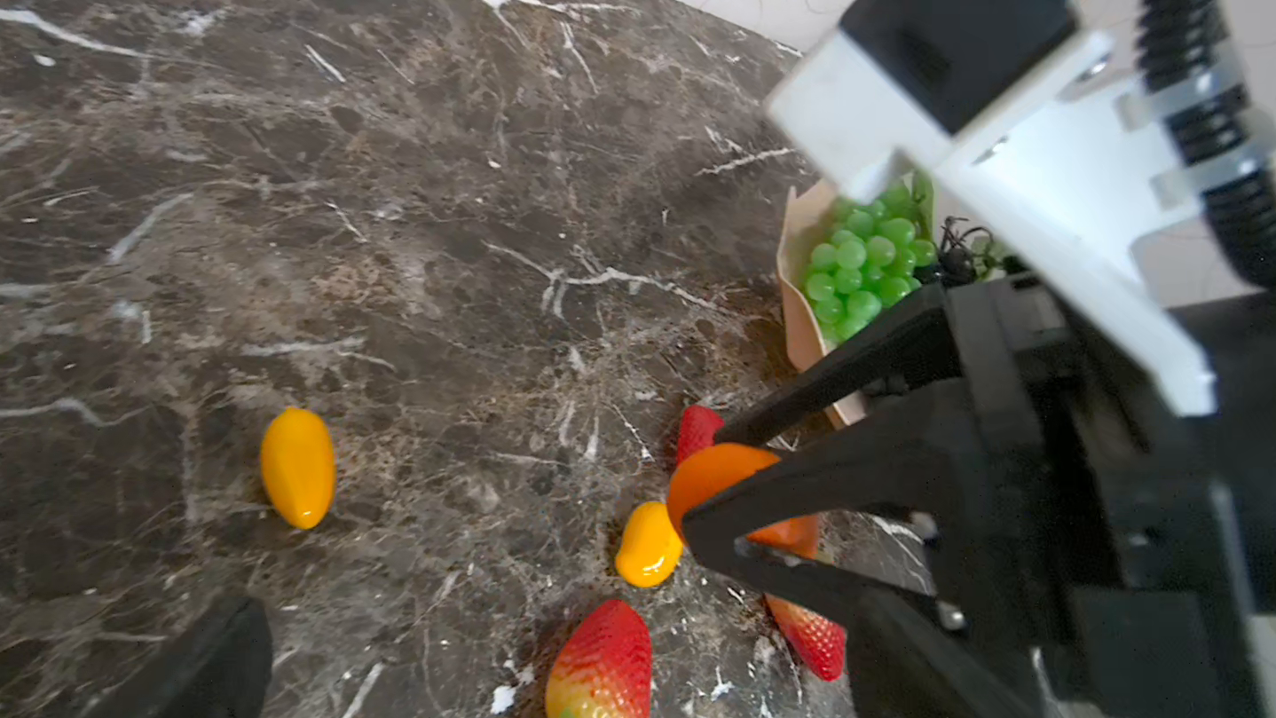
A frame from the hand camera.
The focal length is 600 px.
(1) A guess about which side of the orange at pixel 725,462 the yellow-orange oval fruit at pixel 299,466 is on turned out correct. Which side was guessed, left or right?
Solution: Left.
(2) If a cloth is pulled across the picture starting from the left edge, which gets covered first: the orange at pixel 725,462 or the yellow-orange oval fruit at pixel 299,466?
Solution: The yellow-orange oval fruit.
